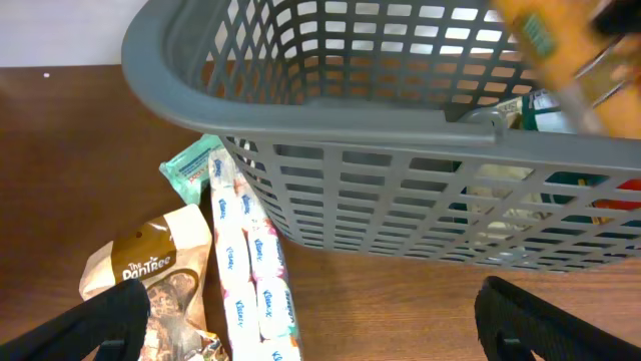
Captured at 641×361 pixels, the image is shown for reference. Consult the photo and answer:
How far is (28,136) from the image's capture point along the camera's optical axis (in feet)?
1.586

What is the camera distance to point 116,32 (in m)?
0.514

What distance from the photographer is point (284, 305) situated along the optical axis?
11.53 inches

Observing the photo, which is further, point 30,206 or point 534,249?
point 30,206

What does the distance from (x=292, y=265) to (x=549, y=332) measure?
330 mm

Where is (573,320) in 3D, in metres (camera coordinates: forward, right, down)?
(0.067, 0.053, 0.029)

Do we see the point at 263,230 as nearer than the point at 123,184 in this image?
Yes

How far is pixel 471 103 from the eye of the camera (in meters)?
0.442

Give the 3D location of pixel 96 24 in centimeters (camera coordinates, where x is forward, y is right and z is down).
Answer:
(50.1, -35.0, -24.5)

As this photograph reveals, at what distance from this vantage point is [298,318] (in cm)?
35.0

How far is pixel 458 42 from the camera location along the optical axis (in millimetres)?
375

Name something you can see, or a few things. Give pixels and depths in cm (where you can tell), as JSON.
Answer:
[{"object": "snack bag", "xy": [150, 281]}, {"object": "tissues", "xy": [250, 271], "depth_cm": 31.1}]

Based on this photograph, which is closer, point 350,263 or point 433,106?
point 350,263

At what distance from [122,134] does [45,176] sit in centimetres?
11.3

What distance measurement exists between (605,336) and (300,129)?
111mm

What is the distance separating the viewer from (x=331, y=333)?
34.2cm

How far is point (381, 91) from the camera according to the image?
0.456 meters

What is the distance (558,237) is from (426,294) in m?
0.166
